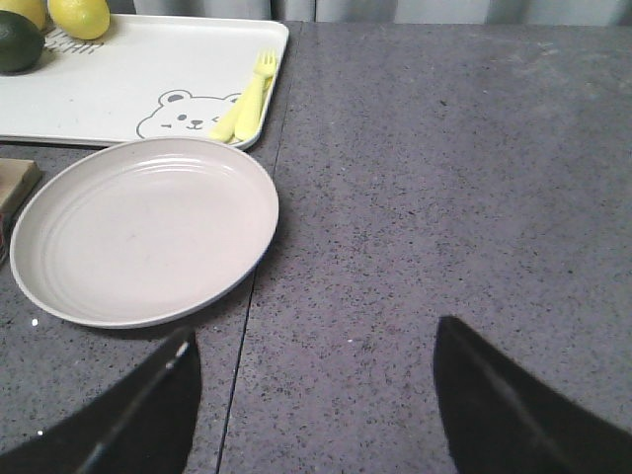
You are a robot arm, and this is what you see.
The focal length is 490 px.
How much extra distance from the camera does point <372, 50> have compared with point <568, 424>? Roughly is fine. Reply in plain English.
=> Approximately 21 inches.
Which one is less deep in the scene, point <600, 239> or point <199, 57>? Reply in plain English.
=> I'd say point <600, 239>.
Estimate how far from the lens point <171, 184> is. Roughly is fine. Reply in plain English.
=> About 17 inches from the camera.
depth check: point <111, 202> vs point <532, 366>, which is farther
Reply in plain English.
=> The more distant is point <111, 202>.
How much is the distance from point <111, 202> to point <372, 50>? Roughly is fine. Reply in plain English.
=> approx 15 inches
